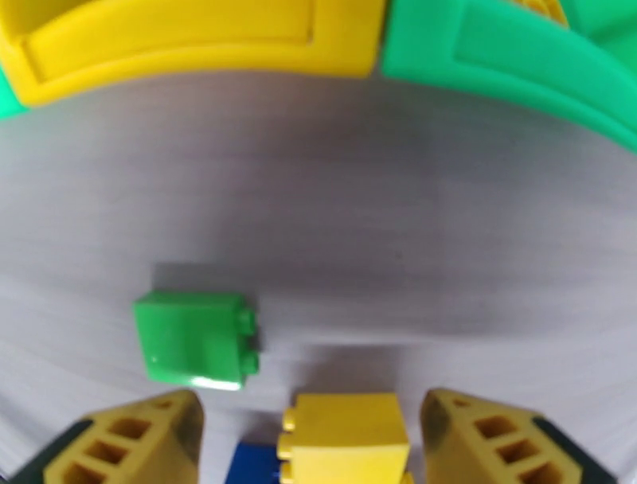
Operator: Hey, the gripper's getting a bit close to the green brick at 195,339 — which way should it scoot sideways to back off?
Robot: Right.
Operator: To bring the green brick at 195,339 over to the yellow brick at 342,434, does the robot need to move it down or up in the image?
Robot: Down.
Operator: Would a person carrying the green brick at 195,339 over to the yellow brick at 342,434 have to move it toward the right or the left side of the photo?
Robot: Right.
